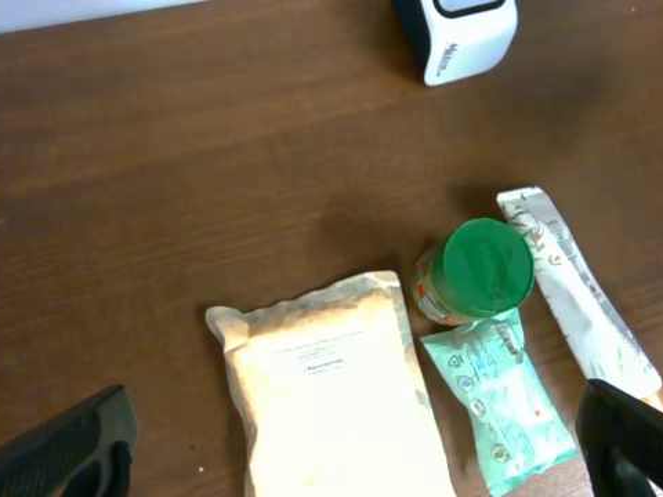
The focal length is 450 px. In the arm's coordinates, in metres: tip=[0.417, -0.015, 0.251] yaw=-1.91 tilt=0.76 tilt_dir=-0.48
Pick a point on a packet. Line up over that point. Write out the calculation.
Packet: at (325, 374)
Spot straight below the gripper: (312, 391)
Offset right in the image ~ 0.009 m
Offset up in the image ~ 0.012 m
Image right, in the arm's axes = (cos(yaw), sin(yaw)) = (cos(-1.91), sin(-1.91)) = (-0.333, -0.943)
Image up, in the arm's axes = (-sin(yaw), cos(yaw)) = (0.943, -0.333)
Move = offset right * image right + offset up * image up = 0.009 * (-0.333, -0.943) + 0.012 * (0.943, -0.333) = (0.008, -0.012) m
Target = tip + move = (0.417, -0.015) + (0.008, -0.012) = (0.425, -0.027) m
Length of the move = sqrt(0.008**2 + (-0.012)**2) = 0.014 m
Already lined up (within 0.02 m)? 0.014 < 0.02, so yes
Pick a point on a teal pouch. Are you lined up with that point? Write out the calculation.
Teal pouch: at (478, 356)
Spot straight below the gripper: (312, 391)
Offset right in the image ~ 0.122 m
Offset up in the image ~ 0.025 m
Image right, in the arm's axes = (cos(yaw), sin(yaw)) = (cos(-1.91), sin(-1.91)) = (-0.333, -0.943)
Image up, in the arm's axes = (-sin(yaw), cos(yaw)) = (0.943, -0.333)
Move = offset right * image right + offset up * image up = 0.122 * (-0.333, -0.943) + 0.025 * (0.943, -0.333) = (-0.017, -0.123) m
Target = tip + move = (0.417, -0.015) + (-0.017, -0.123) = (0.400, -0.138) m
Length of the move = sqrt((-0.017)**2 + (-0.123)**2) = 0.124 m
Lined up (within 0.02 m)? 0.124 >= 0.02, so no
